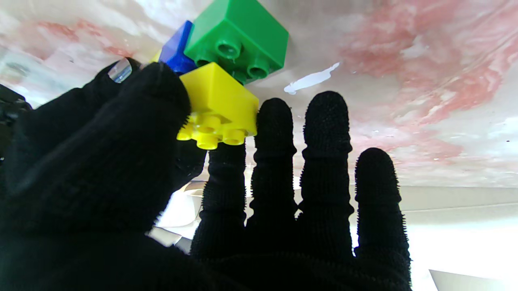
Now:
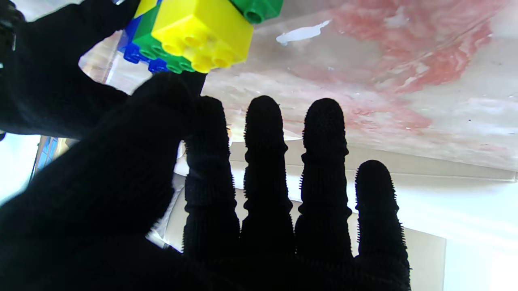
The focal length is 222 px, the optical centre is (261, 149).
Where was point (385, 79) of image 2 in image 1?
[405, 112]
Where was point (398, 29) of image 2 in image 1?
[416, 59]
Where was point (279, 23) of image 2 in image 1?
[285, 72]
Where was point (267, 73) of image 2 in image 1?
hidden
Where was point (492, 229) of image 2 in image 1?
out of view
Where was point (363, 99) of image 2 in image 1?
[383, 136]
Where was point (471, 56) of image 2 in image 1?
[504, 74]
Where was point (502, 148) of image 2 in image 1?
out of view
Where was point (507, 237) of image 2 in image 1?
out of view
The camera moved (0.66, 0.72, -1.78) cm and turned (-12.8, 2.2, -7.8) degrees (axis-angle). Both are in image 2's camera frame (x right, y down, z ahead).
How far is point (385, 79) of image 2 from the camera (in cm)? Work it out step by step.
In image 1: (405, 112)
Lens distortion: small
Without the rotation = (405, 112) rotated by (12.8, -2.2, 7.8) degrees = (408, 81)
Disparity in x = 408 − 385 = 23 px
Pixels from centre = 408 − 261 = 147 px
Depth = (focal length × move right − pixels from centre × move ahead) ÷ disparity = (222 × 0.66 − 147 × (-1.78)) ÷ 23 = (146.52 − (-261.66)) ÷ 23 = 408.18 ÷ 23 = 17.7 cm
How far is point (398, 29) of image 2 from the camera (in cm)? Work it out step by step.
In image 1: (416, 59)
Lens distortion: small
Without the rotation = (416, 59) rotated by (12.8, -2.2, 7.8) degrees = (435, 23)
Disparity in x = 435 − 398 = 37 px
Pixels from centre = 435 − 261 = 174 px
Depth = (focal length × move right − pixels from centre × move ahead) ÷ disparity = (222 × 0.66 − 174 × (-1.78)) ÷ 37 = (146.52 − (-309.72)) ÷ 37 = 456.24 ÷ 37 = 12.3 cm
